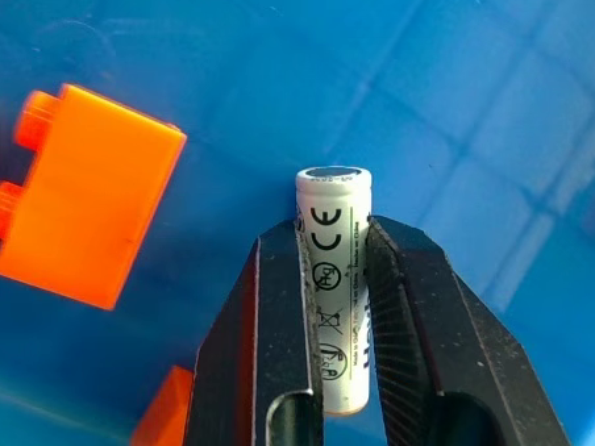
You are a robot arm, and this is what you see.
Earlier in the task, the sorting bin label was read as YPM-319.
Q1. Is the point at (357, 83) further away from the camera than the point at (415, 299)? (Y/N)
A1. Y

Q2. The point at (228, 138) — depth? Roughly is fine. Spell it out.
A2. ten centimetres

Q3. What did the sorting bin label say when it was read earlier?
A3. YPM-319

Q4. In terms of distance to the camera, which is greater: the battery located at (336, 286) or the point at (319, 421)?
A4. the battery located at (336, 286)

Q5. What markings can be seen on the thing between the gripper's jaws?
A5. It has a large CE mark, circled symbols, a crossed-out bin symbol and small text reading "Made in China".

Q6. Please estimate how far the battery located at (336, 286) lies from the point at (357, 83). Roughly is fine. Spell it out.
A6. four centimetres

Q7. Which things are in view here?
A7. A battery, orange blocks, gripper jaws, a blue surface

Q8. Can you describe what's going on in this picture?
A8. Two dark gripper jaws are positioned around a white cylindrical battery above a shiny blue surface. An orange toy brick lies to the left, and part of another orange object shows near the bottom.

